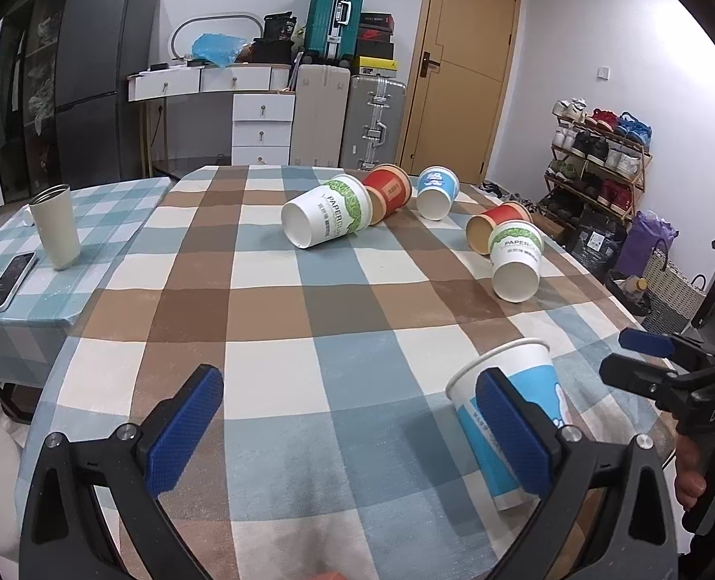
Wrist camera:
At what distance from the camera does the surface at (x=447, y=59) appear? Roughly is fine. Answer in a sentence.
The depth at the surface at (x=447, y=59) is 183 cm.

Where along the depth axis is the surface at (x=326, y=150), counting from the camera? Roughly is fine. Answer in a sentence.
From where the picture was taken, the surface at (x=326, y=150) is about 167 cm away.

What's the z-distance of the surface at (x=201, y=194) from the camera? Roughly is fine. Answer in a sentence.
The camera sees the surface at (x=201, y=194) at a depth of 42 cm.

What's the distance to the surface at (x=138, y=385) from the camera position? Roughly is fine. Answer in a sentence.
The camera sees the surface at (x=138, y=385) at a depth of 16 cm.

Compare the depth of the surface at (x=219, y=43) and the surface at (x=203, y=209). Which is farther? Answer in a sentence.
Comparing how far the surface at (x=219, y=43) and the surface at (x=203, y=209) are from the camera, the farther is the surface at (x=219, y=43).

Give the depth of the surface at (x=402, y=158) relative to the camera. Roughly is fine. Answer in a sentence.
From where the picture was taken, the surface at (x=402, y=158) is about 232 cm away.

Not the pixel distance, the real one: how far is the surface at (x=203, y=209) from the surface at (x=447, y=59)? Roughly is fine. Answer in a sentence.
As the crow flies, the surface at (x=203, y=209) to the surface at (x=447, y=59) is 244 cm.

